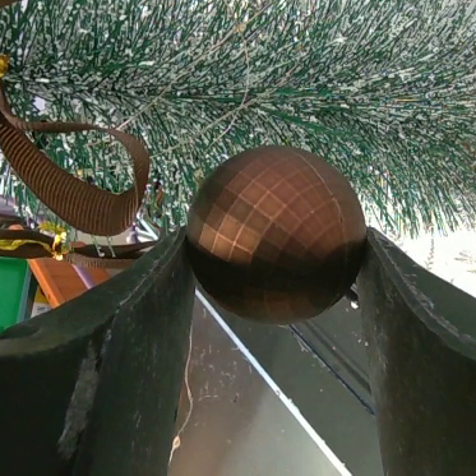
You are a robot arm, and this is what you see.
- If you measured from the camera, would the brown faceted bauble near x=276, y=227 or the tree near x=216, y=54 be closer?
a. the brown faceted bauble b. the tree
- a
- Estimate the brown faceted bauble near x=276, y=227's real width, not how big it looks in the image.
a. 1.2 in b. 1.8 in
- b
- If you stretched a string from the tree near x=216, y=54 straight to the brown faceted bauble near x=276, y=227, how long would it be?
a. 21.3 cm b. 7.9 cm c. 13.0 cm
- b
